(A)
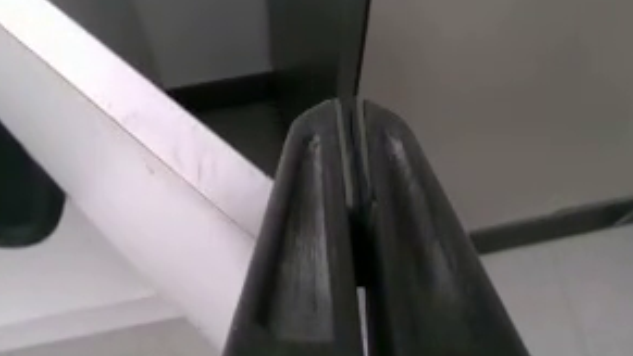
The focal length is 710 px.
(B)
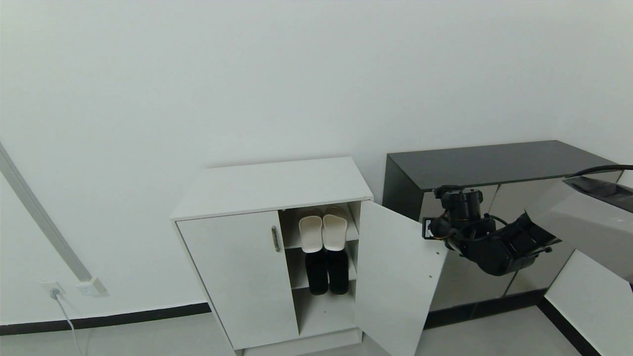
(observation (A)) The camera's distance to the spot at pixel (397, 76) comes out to 45 cm.
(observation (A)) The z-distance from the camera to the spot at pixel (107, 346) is 93 cm.
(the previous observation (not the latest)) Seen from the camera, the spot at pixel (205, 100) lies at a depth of 103 cm.
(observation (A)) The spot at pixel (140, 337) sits 94 cm from the camera.
